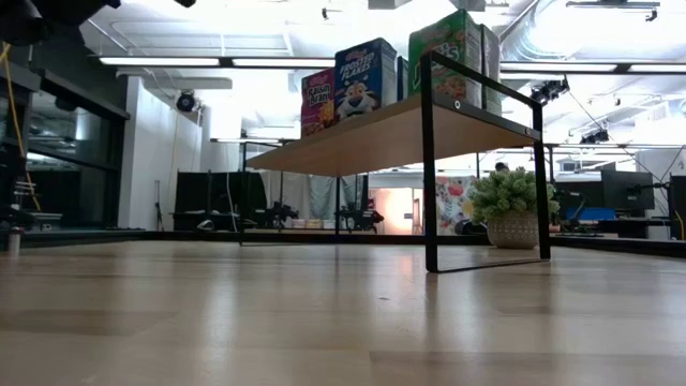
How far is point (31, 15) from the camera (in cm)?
40.6
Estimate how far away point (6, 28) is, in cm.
39.2
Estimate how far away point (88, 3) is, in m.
0.404
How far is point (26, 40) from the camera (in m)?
0.419
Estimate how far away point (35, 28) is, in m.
0.417
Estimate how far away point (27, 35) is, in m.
0.414
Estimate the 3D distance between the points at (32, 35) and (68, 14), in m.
0.056
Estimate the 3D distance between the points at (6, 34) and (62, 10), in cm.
7.0
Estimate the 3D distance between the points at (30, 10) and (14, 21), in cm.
2.4
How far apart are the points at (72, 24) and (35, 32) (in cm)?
4.2
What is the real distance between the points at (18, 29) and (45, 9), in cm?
3.9
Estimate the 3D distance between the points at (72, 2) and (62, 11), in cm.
1.8
